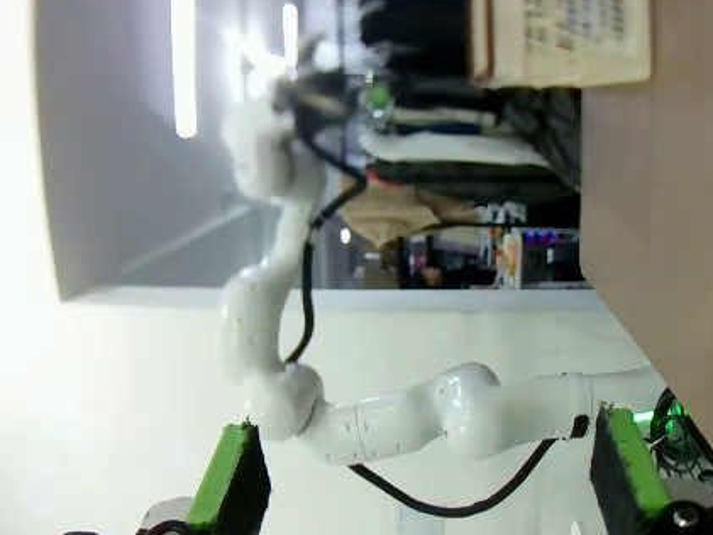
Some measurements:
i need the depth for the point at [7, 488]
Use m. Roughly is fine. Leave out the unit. 2.3
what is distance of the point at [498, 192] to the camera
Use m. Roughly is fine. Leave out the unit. 1.9
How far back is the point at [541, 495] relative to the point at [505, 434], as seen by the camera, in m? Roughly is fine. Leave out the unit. 1.0
